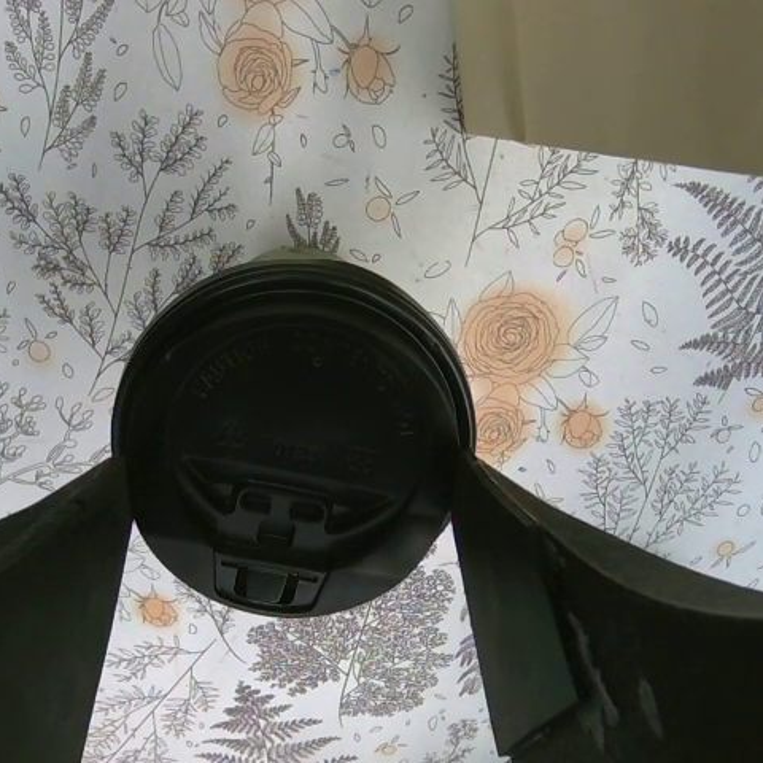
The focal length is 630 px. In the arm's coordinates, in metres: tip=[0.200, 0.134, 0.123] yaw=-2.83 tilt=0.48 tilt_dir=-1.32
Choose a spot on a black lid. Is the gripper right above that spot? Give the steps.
Black lid: at (293, 409)
Going straight down, the gripper lands at: (293, 468)
Gap right in the image ≈ 0.000 m
Gap up in the image ≈ 0.018 m
Image right, in the arm's axes = (cos(yaw), sin(yaw)) = (cos(-2.83), sin(-2.83)) = (-0.952, -0.307)
Image up, in the arm's axes = (-sin(yaw), cos(yaw)) = (0.307, -0.952)
Move = gap right × image right + gap up × image up = 0.000 × (-0.952, -0.307) + 0.018 × (0.307, -0.952) = (0.006, -0.017) m
Target = tip + move = (0.200, 0.134) + (0.006, -0.017) = (0.206, 0.117) m
Length of the move = √(0.006² + (-0.017)²) = 0.018 m
Lined up (within 0.02 m)? 0.018 < 0.02, so yes
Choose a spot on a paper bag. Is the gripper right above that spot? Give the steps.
Paper bag: at (697, 83)
Going straight down, the gripper lands at: (293, 468)
Gap right in the image ≈ 0.060 m
Gap up in the image ≈ 0.082 m
Image right, in the arm's axes = (cos(yaw), sin(yaw)) = (cos(-2.83), sin(-2.83)) = (-0.952, -0.307)
Image up, in the arm's axes = (-sin(yaw), cos(yaw)) = (0.307, -0.952)
Move = gap right × image right + gap up × image up = 0.060 × (-0.952, -0.307) + 0.082 × (0.307, -0.952) = (-0.032, -0.096) m
Target = tip + move = (0.200, 0.134) + (-0.032, -0.096) = (0.168, 0.038) m
Length of the move = √((-0.032)² + (-0.096)²) = 0.101 m
Lined up (within 0.02 m)? 0.101 ≥ 0.02, so no
